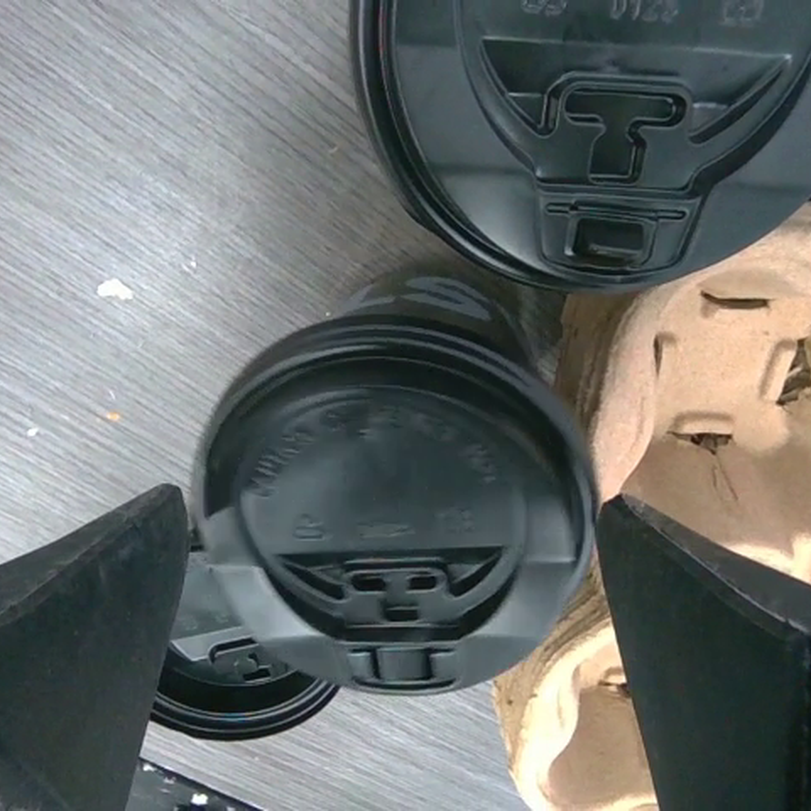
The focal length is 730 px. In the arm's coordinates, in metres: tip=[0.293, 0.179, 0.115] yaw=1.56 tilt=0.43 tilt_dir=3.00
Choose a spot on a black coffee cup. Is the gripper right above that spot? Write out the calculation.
Black coffee cup: at (396, 502)
Spot straight below the gripper: (390, 503)
Gap right in the picture ≈ 0.001 m
Gap up in the picture ≈ 0.008 m
Picture right, in the arm's axes = (cos(yaw), sin(yaw)) = (cos(1.56), sin(1.56)) = (0.011, 1.000)
Picture up, in the arm's axes = (-sin(yaw), cos(yaw)) = (-1.000, 0.011)
Move = gap right * picture right + gap up * picture up = 0.001 * (0.011, 1.000) + 0.008 * (-1.000, 0.011) = (-0.008, 0.001) m
Goal = tip + move = (0.293, 0.179) + (-0.008, 0.001) = (0.285, 0.180) m
Length of the move = sqrt((-0.008)^2 + 0.001^2) = 0.008 m
Lined up (within 0.02 m)? 0.008 < 0.02, so yes
